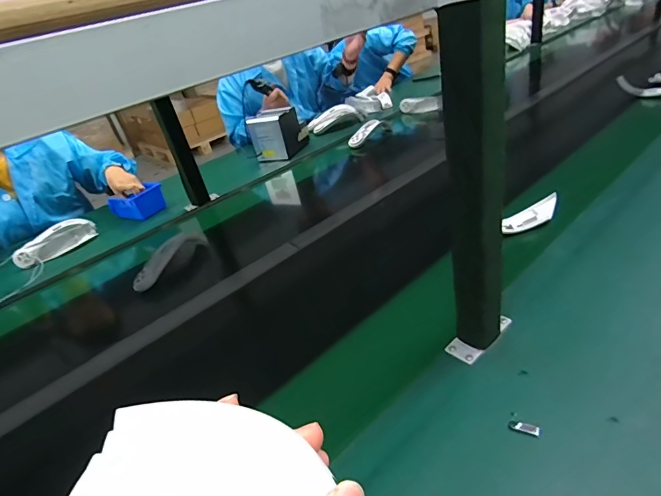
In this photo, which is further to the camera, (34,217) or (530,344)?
(34,217)

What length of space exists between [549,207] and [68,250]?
1195 mm

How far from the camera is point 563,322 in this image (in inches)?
22.11

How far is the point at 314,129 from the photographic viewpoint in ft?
5.232

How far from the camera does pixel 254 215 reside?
6.125ft

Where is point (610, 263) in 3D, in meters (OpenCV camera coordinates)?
(0.471, 0.026, 0.678)

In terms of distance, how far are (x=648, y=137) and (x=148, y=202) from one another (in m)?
1.433

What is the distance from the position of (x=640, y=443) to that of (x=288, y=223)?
1.652m

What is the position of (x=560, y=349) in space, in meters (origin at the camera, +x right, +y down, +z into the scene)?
(0.294, 0.130, 0.515)

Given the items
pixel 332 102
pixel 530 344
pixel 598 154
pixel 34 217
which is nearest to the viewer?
pixel 530 344

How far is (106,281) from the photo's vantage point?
1.565 metres

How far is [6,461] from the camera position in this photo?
0.609m

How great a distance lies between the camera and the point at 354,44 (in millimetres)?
1580

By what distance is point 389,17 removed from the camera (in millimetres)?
315

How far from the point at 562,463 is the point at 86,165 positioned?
150.4 cm

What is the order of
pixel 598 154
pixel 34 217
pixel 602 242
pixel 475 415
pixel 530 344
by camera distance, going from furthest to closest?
pixel 34 217 > pixel 598 154 > pixel 602 242 > pixel 530 344 > pixel 475 415

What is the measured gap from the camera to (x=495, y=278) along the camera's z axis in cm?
48.3

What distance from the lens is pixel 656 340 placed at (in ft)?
1.670

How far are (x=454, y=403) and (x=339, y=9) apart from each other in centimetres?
42.2

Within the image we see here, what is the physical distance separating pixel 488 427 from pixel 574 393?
111 mm

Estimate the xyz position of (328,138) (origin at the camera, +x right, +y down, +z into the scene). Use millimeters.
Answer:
(-6, -416, 1531)

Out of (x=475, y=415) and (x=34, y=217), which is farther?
(x=34, y=217)

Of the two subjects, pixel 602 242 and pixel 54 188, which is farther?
pixel 54 188
